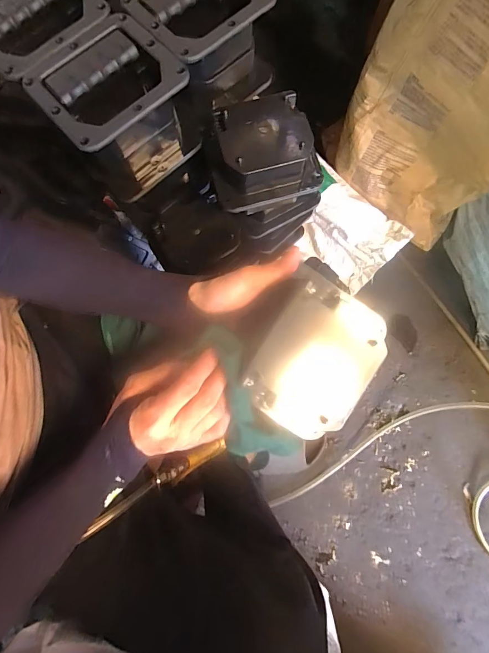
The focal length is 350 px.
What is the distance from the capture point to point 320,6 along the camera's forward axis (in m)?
0.847

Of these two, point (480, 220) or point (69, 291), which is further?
point (480, 220)

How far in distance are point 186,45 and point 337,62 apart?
827mm

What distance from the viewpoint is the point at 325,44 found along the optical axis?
0.915 metres

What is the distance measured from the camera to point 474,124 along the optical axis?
563 millimetres

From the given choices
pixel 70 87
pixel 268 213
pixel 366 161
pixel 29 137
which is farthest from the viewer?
pixel 366 161

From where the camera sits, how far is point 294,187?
0.447 m

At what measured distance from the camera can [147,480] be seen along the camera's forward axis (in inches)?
19.23

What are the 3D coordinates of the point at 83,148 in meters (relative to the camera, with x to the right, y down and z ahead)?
(-0.164, -0.184, 0.338)

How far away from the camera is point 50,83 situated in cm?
35.8

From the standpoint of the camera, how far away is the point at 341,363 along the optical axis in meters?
0.308

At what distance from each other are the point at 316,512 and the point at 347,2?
1229 mm

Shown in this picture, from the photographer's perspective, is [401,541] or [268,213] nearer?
[268,213]

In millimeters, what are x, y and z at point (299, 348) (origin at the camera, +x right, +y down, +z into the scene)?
(47, 16, 308)

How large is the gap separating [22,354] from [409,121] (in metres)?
0.772

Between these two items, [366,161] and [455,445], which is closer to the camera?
[366,161]

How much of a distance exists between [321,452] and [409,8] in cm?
84.5

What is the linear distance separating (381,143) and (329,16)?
1.516 ft

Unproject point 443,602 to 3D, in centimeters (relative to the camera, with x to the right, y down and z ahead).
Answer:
(40.5, 55.0, 79.2)

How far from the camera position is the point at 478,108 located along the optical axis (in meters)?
0.530

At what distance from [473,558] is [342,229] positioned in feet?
2.459

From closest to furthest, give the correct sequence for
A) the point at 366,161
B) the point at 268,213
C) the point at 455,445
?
the point at 268,213 < the point at 366,161 < the point at 455,445

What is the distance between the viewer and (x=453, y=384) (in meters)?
0.852
